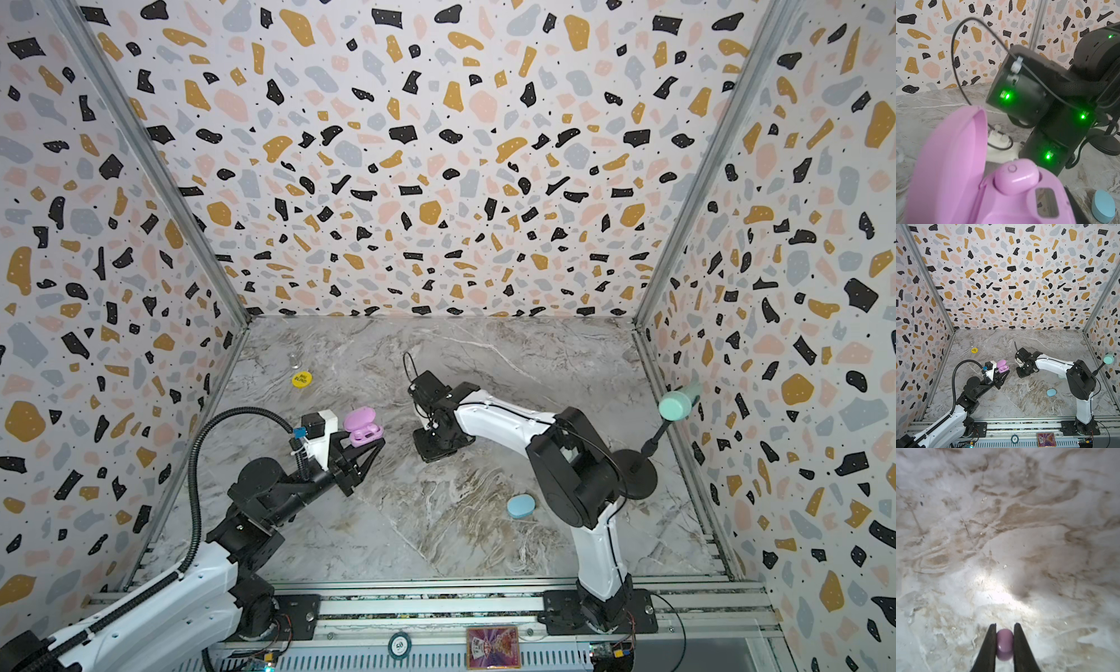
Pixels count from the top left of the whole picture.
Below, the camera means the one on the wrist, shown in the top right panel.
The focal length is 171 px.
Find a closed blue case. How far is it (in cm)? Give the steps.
Position in the image: (1103, 205)
Edge pixels: (1091, 205), (1115, 207)
Apparent size = sqrt((1115 - 1091)^2 + (207 - 205)^2) = 24 px
Real size: about 5.0 cm
Distance from the camera = focal length * real size / apparent size = 171 * 5.0 / 24 = 35.6 cm
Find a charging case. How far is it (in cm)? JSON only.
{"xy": [991, 208], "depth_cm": 6.6}
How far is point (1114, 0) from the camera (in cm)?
65.7
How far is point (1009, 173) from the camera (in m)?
0.079
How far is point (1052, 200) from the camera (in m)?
0.070
